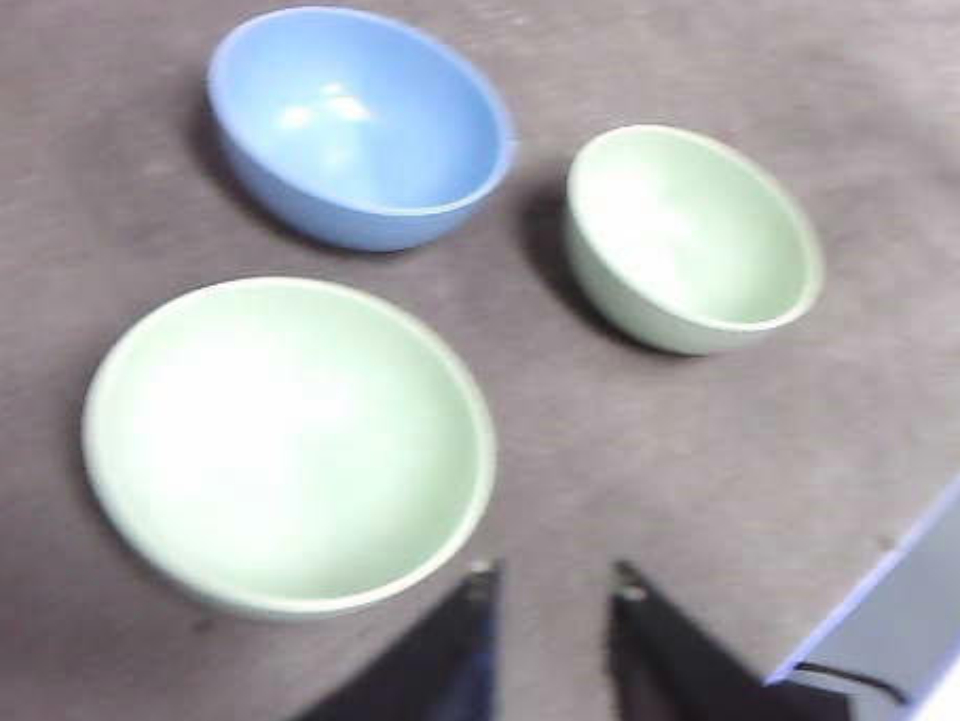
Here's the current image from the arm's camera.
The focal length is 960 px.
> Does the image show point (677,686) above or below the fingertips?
below
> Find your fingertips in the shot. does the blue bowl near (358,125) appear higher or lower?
higher
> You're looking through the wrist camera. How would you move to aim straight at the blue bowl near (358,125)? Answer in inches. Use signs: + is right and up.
-4.0, 1.2
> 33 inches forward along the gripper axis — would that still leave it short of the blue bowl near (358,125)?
nope
